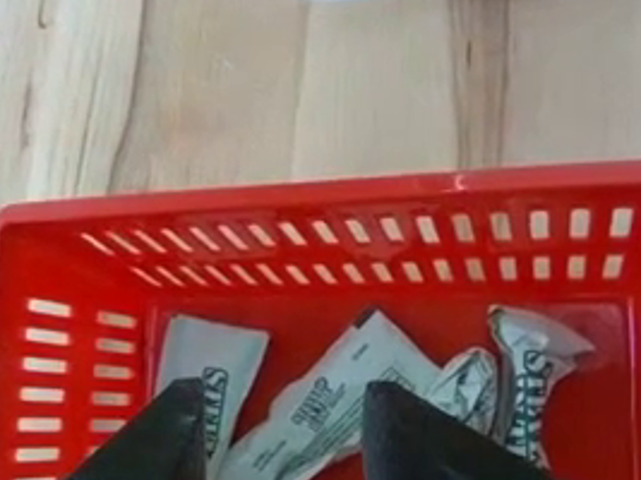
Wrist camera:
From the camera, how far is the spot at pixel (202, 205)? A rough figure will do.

16 cm.

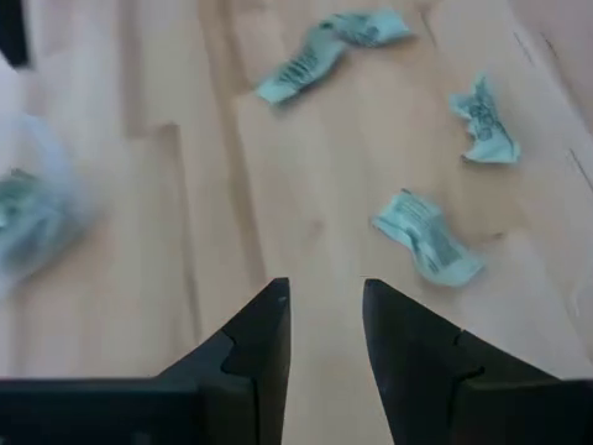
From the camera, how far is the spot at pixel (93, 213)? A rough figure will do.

27 cm.

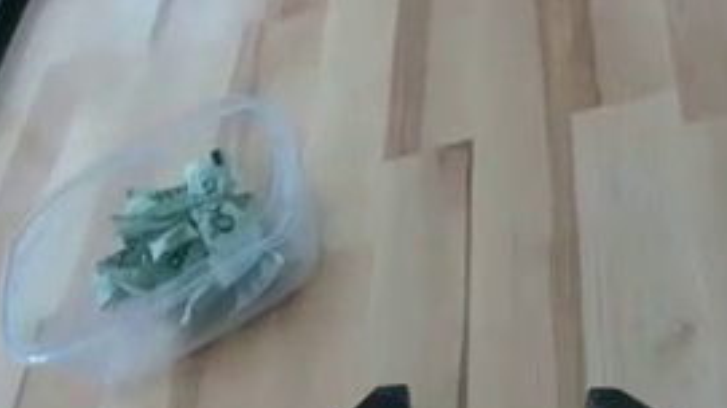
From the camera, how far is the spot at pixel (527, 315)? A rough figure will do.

31 cm.

